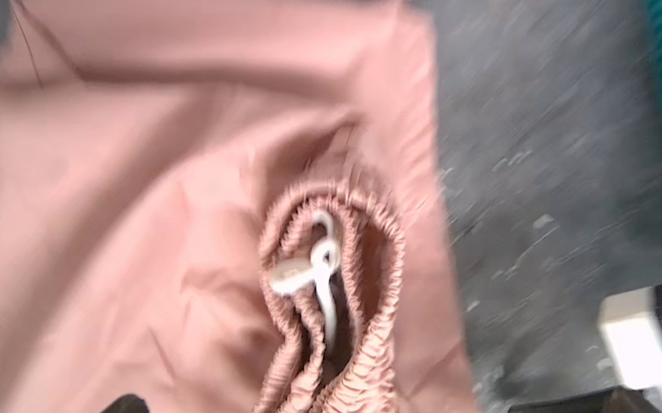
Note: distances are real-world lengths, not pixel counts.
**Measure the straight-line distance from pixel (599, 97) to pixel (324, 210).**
approx. 24.9 centimeters

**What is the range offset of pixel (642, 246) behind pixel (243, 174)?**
approx. 7.7 centimeters

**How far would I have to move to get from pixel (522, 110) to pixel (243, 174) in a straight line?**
approx. 20.4 centimeters

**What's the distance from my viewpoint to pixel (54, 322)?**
approx. 24.5 centimeters

